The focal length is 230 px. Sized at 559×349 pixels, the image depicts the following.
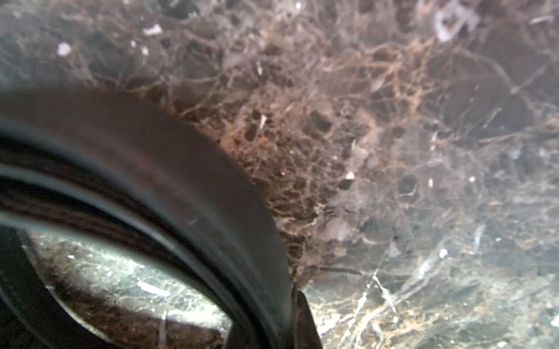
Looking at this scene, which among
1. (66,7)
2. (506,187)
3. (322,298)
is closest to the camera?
(66,7)

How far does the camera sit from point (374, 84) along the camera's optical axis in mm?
71

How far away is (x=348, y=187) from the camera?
8.5 cm

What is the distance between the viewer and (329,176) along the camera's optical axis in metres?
0.083

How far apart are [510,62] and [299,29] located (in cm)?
6.1

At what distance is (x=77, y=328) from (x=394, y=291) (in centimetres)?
15.1

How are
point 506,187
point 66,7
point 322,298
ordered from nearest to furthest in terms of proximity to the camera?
point 66,7 < point 506,187 < point 322,298

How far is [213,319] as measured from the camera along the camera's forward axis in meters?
0.112

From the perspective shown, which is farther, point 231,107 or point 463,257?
point 463,257

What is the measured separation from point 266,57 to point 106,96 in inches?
1.93

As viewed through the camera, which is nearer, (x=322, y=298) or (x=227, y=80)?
(x=227, y=80)

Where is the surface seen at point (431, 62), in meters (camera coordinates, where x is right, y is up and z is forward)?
(0.044, 0.030, 0.069)

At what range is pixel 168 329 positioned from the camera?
0.377 ft

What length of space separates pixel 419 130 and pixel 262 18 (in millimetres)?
58

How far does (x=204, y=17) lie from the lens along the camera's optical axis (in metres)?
0.064

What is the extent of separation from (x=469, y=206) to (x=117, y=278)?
0.475 feet

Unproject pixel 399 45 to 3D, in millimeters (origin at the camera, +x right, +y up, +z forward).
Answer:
(34, 34, 67)

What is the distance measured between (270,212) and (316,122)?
3.4 cm

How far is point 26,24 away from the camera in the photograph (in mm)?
64

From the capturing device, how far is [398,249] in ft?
0.312

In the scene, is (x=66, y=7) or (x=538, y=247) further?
(x=538, y=247)

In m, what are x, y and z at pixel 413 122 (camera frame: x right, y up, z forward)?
(0.042, 0.015, 0.076)

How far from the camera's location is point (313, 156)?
8.0cm
